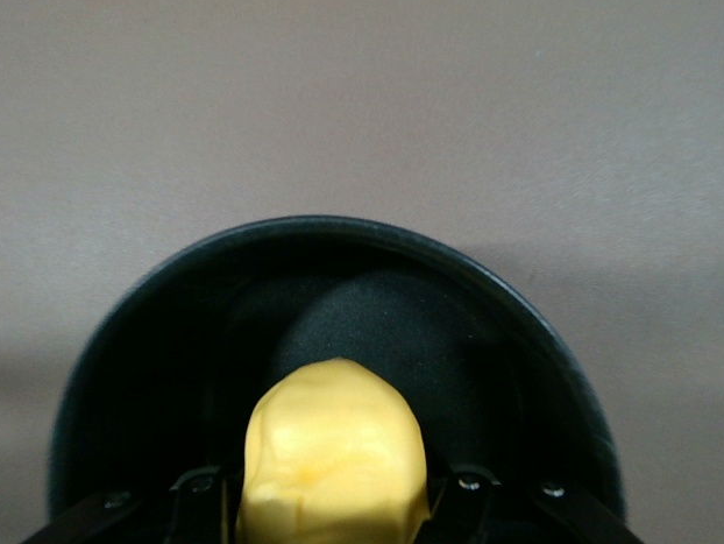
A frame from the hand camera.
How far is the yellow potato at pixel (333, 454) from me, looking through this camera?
11.2 cm, roughly.

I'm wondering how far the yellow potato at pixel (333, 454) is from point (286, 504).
Best guess: 1.6 cm.

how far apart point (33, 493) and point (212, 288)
Estimated: 17.1 cm.

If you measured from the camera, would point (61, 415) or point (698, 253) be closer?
Should be point (61, 415).

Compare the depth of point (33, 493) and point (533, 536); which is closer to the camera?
The nearer one is point (533, 536).

